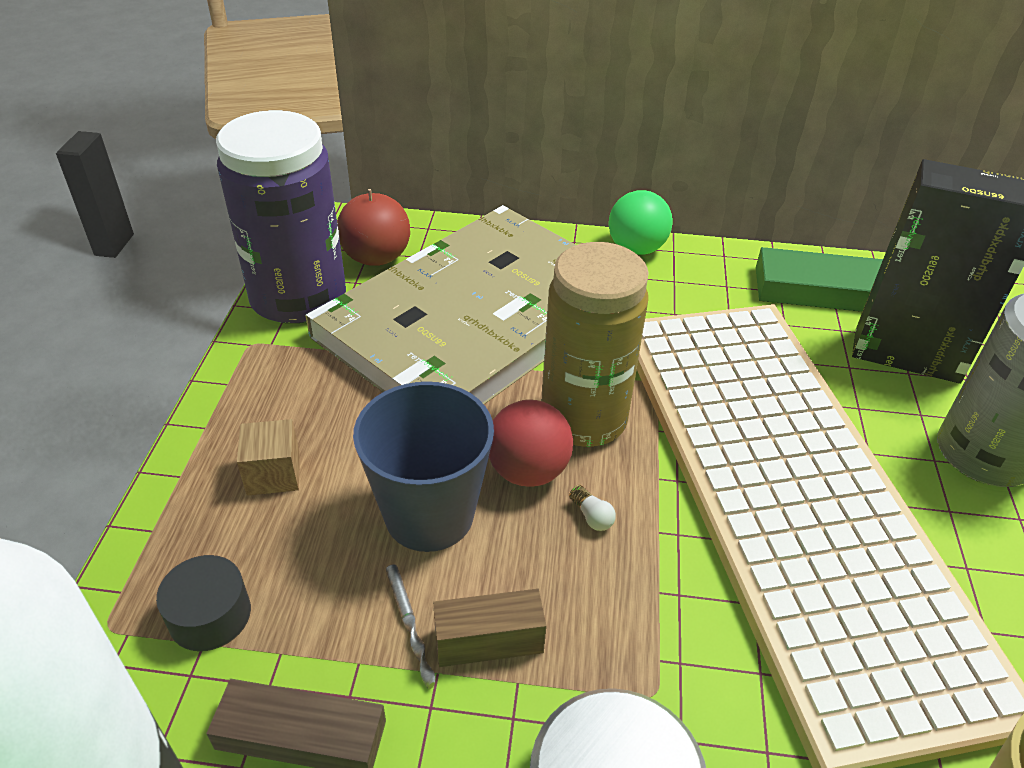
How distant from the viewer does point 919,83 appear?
0.879 meters

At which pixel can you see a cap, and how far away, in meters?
(204, 602), 0.478 meters

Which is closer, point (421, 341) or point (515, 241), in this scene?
point (421, 341)

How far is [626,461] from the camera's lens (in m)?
0.595

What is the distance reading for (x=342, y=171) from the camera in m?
2.113

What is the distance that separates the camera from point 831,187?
0.970m

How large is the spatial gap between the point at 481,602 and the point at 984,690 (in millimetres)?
275

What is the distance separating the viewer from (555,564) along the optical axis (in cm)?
53.3

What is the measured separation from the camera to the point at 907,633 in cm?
48.7

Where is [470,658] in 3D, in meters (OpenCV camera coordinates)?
(-0.023, 0.152, 0.481)

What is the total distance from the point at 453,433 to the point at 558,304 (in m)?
0.104

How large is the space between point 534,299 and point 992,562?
363 mm

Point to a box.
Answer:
[815,278]

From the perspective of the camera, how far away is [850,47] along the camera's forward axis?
863 mm

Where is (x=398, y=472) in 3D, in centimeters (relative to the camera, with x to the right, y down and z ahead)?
(-7.3, 5.7, 55.8)

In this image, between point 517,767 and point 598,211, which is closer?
point 517,767

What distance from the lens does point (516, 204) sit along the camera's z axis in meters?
1.036

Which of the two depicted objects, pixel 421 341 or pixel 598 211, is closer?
pixel 421 341

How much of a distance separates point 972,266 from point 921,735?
31.9 centimetres
